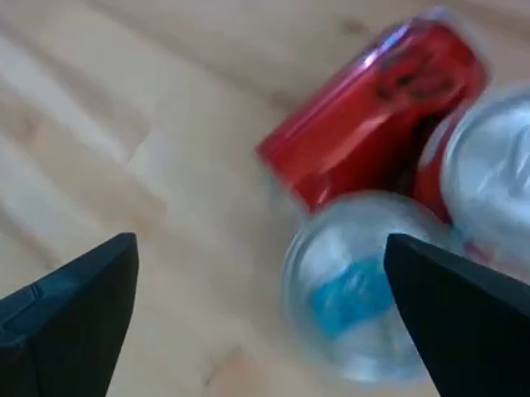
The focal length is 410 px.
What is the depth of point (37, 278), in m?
0.317
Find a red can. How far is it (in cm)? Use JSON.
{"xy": [343, 146], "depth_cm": 20.2}
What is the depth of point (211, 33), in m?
0.308
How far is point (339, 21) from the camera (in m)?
0.279
